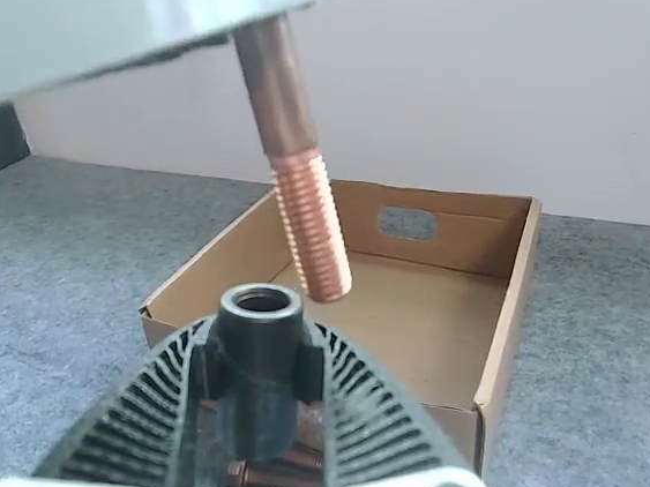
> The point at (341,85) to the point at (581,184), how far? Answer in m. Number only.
0.219
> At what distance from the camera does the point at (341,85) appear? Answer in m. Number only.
0.466
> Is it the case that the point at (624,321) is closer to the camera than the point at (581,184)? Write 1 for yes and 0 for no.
1
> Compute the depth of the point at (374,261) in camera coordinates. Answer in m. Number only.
0.425
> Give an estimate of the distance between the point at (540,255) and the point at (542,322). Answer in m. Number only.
0.079
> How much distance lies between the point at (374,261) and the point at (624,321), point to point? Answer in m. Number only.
0.178
